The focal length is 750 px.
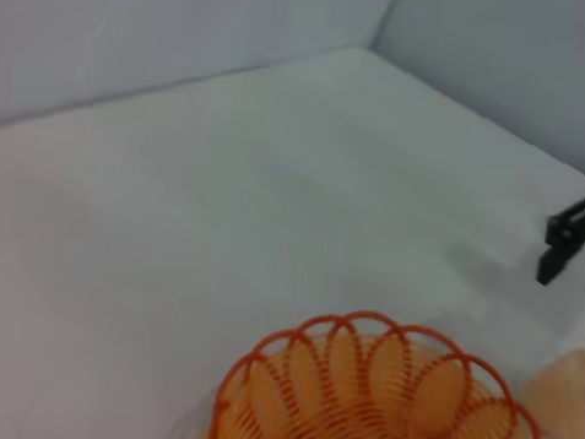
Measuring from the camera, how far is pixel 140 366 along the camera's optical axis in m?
0.38

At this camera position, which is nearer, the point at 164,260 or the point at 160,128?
the point at 164,260

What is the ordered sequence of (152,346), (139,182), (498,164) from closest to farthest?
1. (152,346)
2. (139,182)
3. (498,164)

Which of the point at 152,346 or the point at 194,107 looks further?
the point at 194,107

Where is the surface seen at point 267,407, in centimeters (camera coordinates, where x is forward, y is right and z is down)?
(34.3, -1.1, 8.6)

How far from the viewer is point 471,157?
0.77 metres

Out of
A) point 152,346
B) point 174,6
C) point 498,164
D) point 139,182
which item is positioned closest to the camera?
point 152,346

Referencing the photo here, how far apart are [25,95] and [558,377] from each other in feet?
1.27

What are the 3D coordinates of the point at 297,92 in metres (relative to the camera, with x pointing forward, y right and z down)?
(0.734, 0.005, -0.125)

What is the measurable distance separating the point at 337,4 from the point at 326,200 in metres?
0.32

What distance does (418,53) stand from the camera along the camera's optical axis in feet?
3.09

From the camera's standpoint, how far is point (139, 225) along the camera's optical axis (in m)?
0.47

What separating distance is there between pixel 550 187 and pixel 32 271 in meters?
0.57

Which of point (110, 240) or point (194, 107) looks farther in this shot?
point (194, 107)

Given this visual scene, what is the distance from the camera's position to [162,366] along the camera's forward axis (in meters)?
0.38

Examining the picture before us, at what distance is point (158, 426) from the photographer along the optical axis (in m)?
0.35

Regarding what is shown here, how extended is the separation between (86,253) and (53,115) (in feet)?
0.48

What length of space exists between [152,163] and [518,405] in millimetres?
293

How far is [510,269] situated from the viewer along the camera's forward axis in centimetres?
60.8

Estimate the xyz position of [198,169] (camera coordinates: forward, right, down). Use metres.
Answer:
(0.547, -0.069, -0.036)

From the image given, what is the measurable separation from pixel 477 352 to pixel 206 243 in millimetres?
193

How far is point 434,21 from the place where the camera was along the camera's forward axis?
3.013 ft

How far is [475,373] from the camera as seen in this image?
1.513ft
